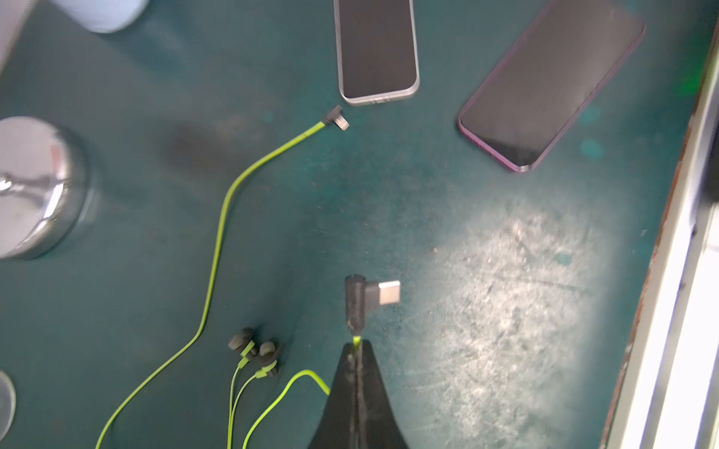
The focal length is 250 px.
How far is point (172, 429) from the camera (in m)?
0.224
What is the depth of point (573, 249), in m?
0.195
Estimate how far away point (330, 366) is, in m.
0.211
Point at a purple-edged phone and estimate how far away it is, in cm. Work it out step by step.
Location: (582, 36)
Endpoints: (514, 45), (586, 105)
Span in pixels = sqrt((586 - 514)**2 + (105 - 45)**2) = 94 px
Actual span ~ 7.5 cm
Distance from the camera = focal length * actual span / span in pixels = 250 * 7.5 / 94 = 19.9 cm
